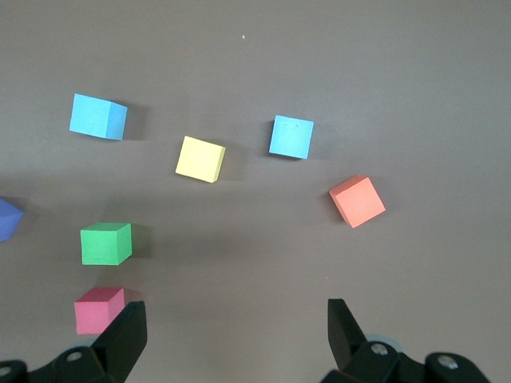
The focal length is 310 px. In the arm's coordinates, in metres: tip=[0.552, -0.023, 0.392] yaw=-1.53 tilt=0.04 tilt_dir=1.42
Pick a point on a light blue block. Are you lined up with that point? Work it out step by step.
Light blue block: at (97, 117)
Spot straight below the gripper: (258, 202)
Offset right in the image ≈ -0.251 m
Offset up in the image ≈ 0.144 m
Image right, in the arm's axes = (cos(yaw), sin(yaw)) = (cos(-1.53), sin(-1.53)) = (0.041, -0.999)
Image up, in the arm's axes = (-sin(yaw), cos(yaw)) = (0.999, 0.041)
Move = offset right · image right + offset up · image up = -0.251 · (0.041, -0.999) + 0.144 · (0.999, 0.041) = (0.134, 0.257) m
New position = tip + move = (0.552, -0.023) + (0.134, 0.257) = (0.686, 0.234) m
Distance to move = √(0.134² + 0.257²) = 0.290 m
Lined up (within 0.02 m)? 0.290 ≥ 0.02, so no
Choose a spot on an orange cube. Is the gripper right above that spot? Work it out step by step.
Orange cube: at (355, 197)
Spot straight below the gripper: (258, 202)
Offset right in the image ≈ 0.158 m
Offset up in the image ≈ 0.015 m
Image right, in the arm's axes = (cos(yaw), sin(yaw)) = (cos(-1.53), sin(-1.53)) = (0.041, -0.999)
Image up, in the arm's axes = (-sin(yaw), cos(yaw)) = (0.999, 0.041)
Move = offset right · image right + offset up · image up = 0.158 · (0.041, -0.999) + 0.015 · (0.999, 0.041) = (0.021, -0.157) m
New position = tip + move = (0.552, -0.023) + (0.021, -0.157) = (0.573, -0.180) m
Distance to move = √(0.021² + (-0.157)²) = 0.158 m
Lined up (within 0.02 m)? 0.158 ≥ 0.02, so no
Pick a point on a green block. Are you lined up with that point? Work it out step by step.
Green block: at (105, 239)
Spot straight below the gripper: (258, 202)
Offset right in the image ≈ -0.250 m
Offset up in the image ≈ -0.053 m
Image right, in the arm's axes = (cos(yaw), sin(yaw)) = (cos(-1.53), sin(-1.53)) = (0.041, -0.999)
Image up, in the arm's axes = (-sin(yaw), cos(yaw)) = (0.999, 0.041)
Move = offset right · image right + offset up · image up = -0.250 · (0.041, -0.999) + (-0.053) · (0.999, 0.041) = (-0.063, 0.248) m
New position = tip + move = (0.552, -0.023) + (-0.063, 0.248) = (0.489, 0.225) m
Distance to move = √((-0.063)² + 0.248²) = 0.256 m
Lined up (within 0.02 m)? 0.256 ≥ 0.02, so no
